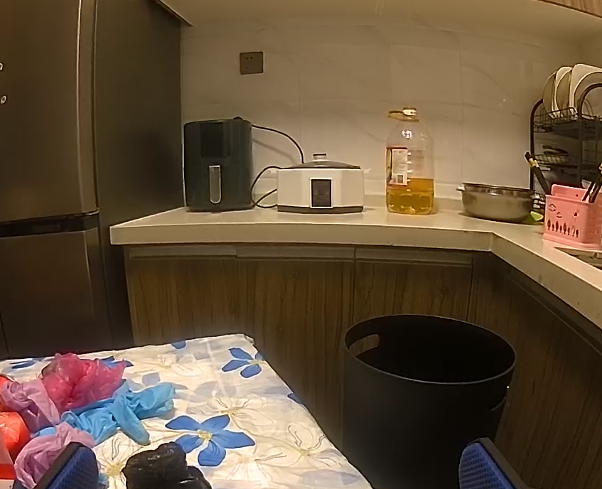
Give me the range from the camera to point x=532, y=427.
Roughly 69.3 centimetres.
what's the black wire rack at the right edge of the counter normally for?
It's for holding dishes so they can drain and dry.
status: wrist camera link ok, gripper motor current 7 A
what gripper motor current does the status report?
The gripper motor current is 7 A.
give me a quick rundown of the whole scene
It's a kitchen corner with a pale counter over wood-grain cabinets and a dark fridge on the left. The counter holds a dark appliance, a white cooker, a bottle of yellow oil, a metal bowl and a pink utensil basket near a dish rack. In front there's a table with a blue flower print cloth and colourful plastic bags, plus a big black bin on the floor.
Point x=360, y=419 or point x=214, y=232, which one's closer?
Point x=360, y=419.
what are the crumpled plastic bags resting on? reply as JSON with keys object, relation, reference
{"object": "crumpled plastic bags", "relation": "on", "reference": "table with a floral cloth"}
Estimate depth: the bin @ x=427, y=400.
Roughly 42.1 centimetres.
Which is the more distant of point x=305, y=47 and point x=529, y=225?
Point x=305, y=47.
